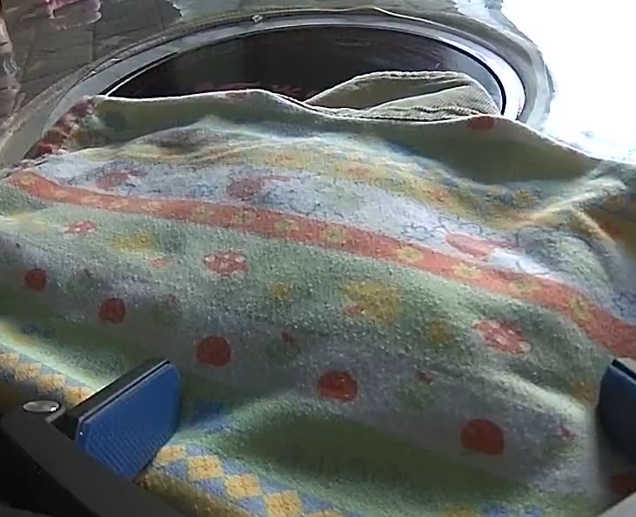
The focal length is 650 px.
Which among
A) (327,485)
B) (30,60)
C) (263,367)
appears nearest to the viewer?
(327,485)

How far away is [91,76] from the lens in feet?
1.318

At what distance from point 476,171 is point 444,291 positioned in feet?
0.227

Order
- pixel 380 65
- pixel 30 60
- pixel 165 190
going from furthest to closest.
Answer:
pixel 30 60
pixel 380 65
pixel 165 190

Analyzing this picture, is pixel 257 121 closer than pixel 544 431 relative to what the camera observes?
No

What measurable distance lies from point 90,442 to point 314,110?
0.190 meters

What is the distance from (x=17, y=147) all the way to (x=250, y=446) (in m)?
0.259

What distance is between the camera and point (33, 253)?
0.200 m

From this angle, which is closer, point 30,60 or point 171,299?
point 171,299

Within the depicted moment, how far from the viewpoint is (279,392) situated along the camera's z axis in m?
0.148

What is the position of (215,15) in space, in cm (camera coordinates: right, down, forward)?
(-8.2, -18.5, 47.0)

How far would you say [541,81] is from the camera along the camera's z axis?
0.315 metres

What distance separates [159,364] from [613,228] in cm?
13.5

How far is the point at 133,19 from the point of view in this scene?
49.2 centimetres

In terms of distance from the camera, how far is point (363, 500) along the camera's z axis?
0.130 m

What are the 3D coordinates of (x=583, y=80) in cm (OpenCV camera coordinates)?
(14.0, -9.4, 31.4)

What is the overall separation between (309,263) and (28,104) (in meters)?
0.277

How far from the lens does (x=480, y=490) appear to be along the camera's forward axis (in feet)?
0.421

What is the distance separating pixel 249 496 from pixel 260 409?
0.022 metres

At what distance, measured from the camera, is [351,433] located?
14.0 cm

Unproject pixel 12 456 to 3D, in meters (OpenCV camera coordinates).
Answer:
(-0.044, 0.029, 0.082)

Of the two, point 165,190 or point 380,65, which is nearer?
point 165,190

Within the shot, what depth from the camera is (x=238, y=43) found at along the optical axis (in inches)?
16.49
